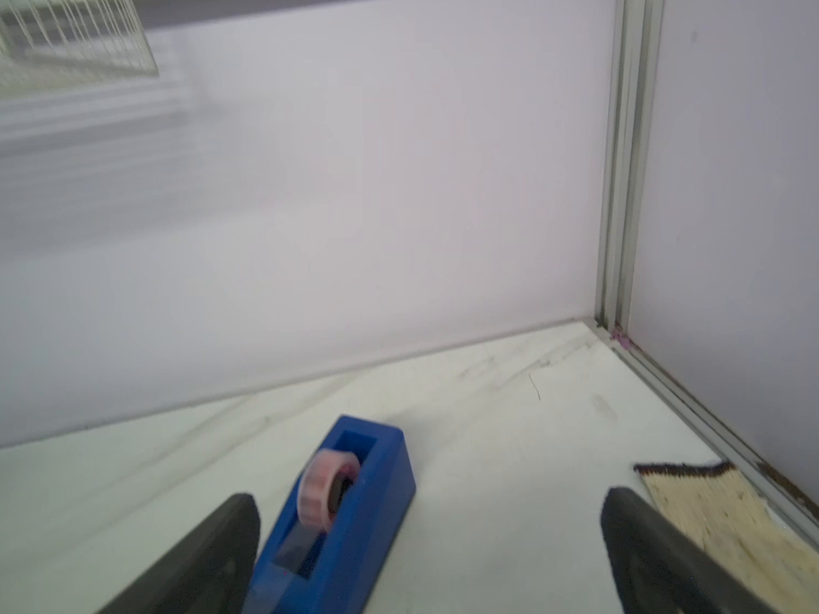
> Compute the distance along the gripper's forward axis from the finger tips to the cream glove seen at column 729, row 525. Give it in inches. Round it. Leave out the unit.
4
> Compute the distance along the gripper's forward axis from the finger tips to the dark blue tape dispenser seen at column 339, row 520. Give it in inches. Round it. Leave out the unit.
3
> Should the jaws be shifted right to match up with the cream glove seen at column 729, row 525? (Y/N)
Y
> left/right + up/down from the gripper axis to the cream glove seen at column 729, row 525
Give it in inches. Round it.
8 to the right and 6 down
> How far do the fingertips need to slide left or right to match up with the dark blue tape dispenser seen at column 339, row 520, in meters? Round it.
0.05 to the left
